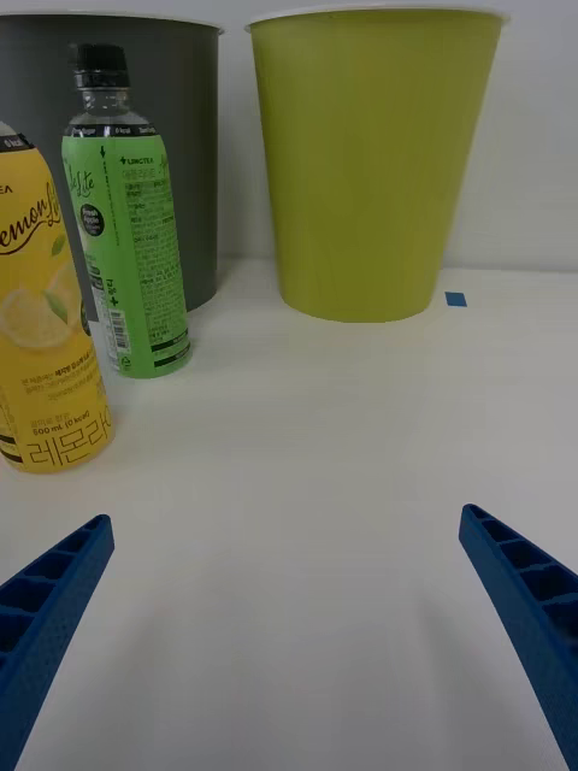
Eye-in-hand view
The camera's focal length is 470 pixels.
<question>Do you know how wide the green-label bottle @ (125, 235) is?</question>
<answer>The span of the green-label bottle @ (125, 235) from edge to edge is 6.2 cm.</answer>
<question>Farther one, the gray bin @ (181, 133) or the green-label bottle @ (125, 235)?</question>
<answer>Between the gray bin @ (181, 133) and the green-label bottle @ (125, 235), the greater distance from the camera belongs to the gray bin.</answer>
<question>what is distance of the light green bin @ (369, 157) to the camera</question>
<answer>Seen from the camera, the light green bin @ (369, 157) lies at a depth of 35.2 cm.</answer>
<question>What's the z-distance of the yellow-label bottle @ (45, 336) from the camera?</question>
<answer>The range from the camera to the yellow-label bottle @ (45, 336) is 22.7 cm.</answer>
